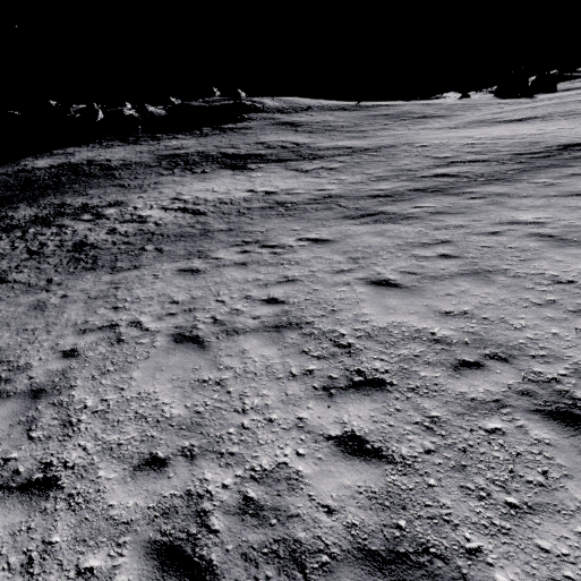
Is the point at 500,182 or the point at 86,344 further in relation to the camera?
the point at 500,182

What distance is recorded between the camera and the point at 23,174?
112 ft

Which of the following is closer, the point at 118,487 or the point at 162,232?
the point at 118,487

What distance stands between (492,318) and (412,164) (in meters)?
17.7

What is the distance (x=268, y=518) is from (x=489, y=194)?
13.2 m

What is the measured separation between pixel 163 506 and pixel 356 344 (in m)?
3.38

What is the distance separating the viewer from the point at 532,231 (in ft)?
29.5

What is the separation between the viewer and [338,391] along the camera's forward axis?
4.80 metres

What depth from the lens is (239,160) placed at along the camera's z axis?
3175 centimetres

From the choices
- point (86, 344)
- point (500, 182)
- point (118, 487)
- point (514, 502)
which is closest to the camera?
point (514, 502)

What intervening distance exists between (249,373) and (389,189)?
1335 centimetres

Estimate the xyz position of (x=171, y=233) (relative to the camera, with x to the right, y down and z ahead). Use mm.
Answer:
(-4859, -2323, 14508)

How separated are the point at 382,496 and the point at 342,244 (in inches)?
308

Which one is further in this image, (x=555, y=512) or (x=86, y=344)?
(x=86, y=344)

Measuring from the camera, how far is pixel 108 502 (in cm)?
376

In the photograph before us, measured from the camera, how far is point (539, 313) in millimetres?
5758

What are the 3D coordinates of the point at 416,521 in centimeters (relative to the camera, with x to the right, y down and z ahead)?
(106, 196, 317)

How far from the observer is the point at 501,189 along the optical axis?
1337cm

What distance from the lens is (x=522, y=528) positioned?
9.88ft

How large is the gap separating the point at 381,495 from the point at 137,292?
7953 millimetres

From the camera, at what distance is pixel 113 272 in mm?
11462

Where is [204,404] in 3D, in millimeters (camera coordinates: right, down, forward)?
(-1189, 1561, 4946)

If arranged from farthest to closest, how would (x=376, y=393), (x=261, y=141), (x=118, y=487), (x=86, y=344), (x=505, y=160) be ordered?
(x=261, y=141) → (x=505, y=160) → (x=86, y=344) → (x=376, y=393) → (x=118, y=487)
